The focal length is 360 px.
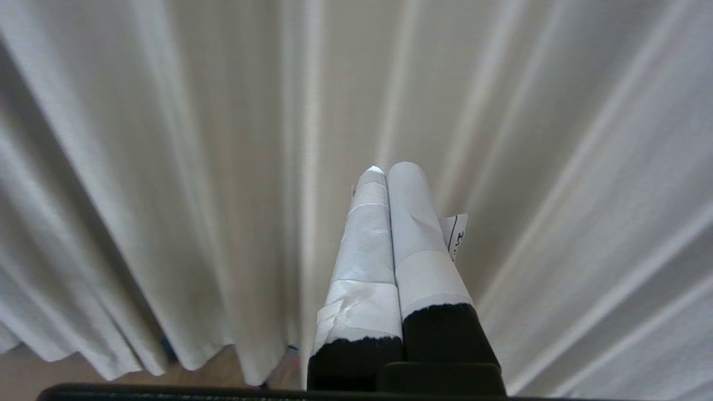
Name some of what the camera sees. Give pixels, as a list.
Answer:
- curtains (167, 167)
- small paper tag (457, 234)

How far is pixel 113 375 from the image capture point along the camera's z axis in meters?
0.969
